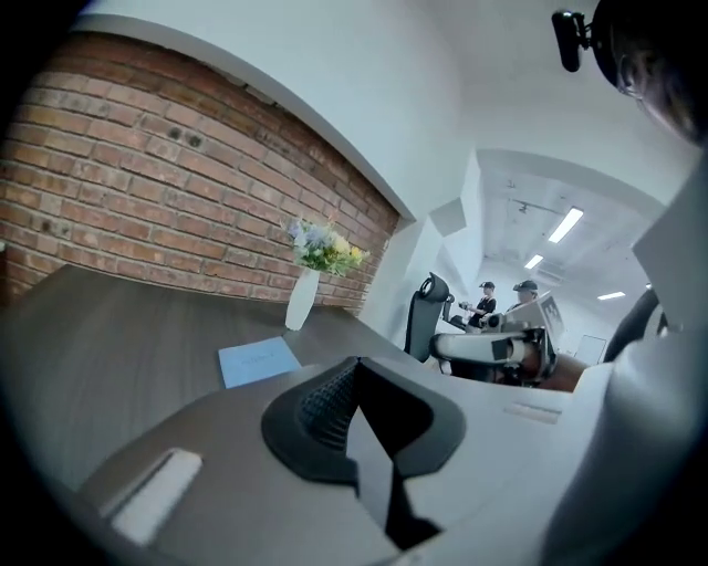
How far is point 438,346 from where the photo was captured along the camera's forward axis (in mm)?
142

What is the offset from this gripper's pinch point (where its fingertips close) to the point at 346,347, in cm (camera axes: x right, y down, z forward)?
(-3.5, 17.6, 44.2)

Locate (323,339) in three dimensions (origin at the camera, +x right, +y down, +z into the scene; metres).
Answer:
(-0.105, 0.198, 0.540)

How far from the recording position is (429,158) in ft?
2.68

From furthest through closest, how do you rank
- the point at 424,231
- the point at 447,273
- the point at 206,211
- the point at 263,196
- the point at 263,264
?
the point at 447,273 → the point at 424,231 → the point at 263,264 → the point at 263,196 → the point at 206,211

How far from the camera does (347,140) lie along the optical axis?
477 millimetres

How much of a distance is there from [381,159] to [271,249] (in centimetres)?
56.7

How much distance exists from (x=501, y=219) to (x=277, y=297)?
4176 millimetres

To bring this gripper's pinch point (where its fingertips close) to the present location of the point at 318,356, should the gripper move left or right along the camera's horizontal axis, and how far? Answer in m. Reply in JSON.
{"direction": "left", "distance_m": 0.111}

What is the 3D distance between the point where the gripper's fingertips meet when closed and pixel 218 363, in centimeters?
34.0

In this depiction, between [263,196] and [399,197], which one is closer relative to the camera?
[263,196]

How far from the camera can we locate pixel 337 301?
0.94 m

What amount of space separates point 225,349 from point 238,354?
0.03 metres

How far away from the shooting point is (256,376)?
10.87 inches

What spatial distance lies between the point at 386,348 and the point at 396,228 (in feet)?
2.50

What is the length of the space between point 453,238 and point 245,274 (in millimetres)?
1737

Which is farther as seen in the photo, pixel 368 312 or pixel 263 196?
pixel 368 312

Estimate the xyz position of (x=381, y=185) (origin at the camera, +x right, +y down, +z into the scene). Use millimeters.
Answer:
(123, -450, 715)

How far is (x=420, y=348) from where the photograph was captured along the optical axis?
99.0 centimetres

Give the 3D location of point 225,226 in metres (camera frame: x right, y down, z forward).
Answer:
(-0.413, -0.176, 0.442)

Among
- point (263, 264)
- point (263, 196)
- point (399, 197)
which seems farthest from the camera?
point (399, 197)

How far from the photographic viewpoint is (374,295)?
109.0 cm

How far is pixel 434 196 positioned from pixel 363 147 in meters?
0.59

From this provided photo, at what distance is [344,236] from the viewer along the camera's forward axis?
2.640 ft

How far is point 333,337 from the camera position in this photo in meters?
0.58

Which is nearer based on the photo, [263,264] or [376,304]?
[263,264]

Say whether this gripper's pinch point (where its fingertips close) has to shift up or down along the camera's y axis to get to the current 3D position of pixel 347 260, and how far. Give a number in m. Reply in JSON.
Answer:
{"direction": "up", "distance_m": 0.118}
